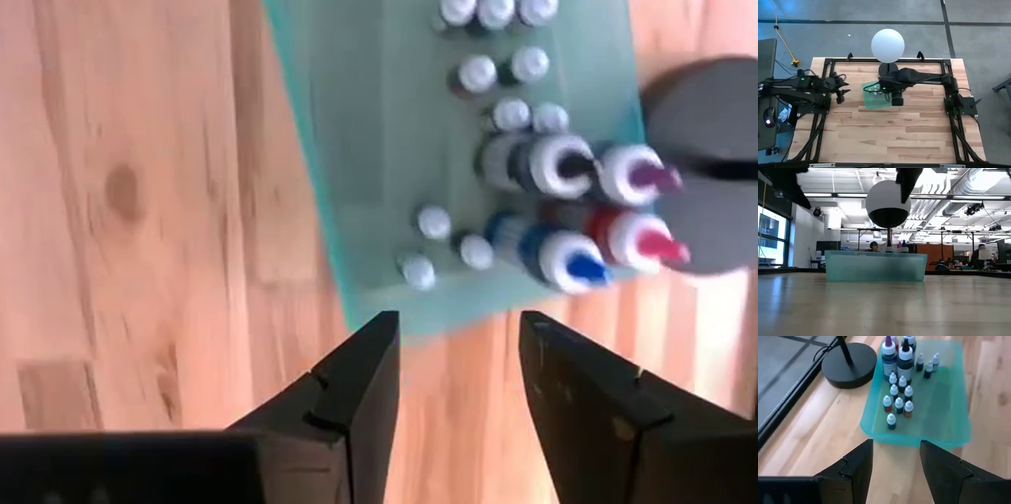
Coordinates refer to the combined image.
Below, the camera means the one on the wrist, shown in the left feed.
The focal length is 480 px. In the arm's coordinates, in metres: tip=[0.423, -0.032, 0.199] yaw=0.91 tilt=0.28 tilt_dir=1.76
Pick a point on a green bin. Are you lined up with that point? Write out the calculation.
Green bin: at (367, 156)
Where the gripper would land: (377, 229)
Offset right in the picture ≈ -0.006 m
Offset up in the picture ≈ 0.046 m
Picture right, in the arm's axes = (cos(yaw), sin(yaw)) = (cos(0.91), sin(0.91)) = (0.614, 0.790)
Picture up, in the arm's axes = (-sin(yaw), cos(yaw)) = (-0.790, 0.614)
Move = offset right * picture right + offset up * picture up = -0.006 * (0.614, 0.790) + 0.046 * (-0.790, 0.614) = (-0.040, 0.024) m
Target = tip + move = (0.423, -0.032) + (-0.040, 0.024) = (0.383, -0.008) m
Length of the move = sqrt((-0.040)^2 + 0.024^2) = 0.047 m
Lined up (within 0.02 m)? 0.047 >= 0.02, so no
